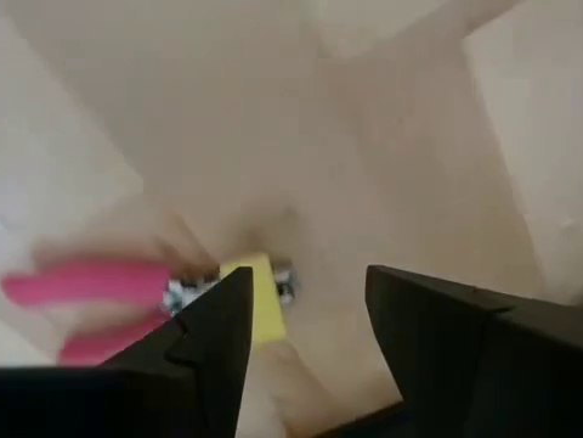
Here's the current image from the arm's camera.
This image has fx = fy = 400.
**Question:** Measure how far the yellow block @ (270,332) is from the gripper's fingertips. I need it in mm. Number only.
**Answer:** 81

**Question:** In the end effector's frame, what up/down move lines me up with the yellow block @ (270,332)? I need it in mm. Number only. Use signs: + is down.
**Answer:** 58

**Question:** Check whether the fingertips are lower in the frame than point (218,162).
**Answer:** yes

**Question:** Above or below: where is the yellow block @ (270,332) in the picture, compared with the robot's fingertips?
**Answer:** below

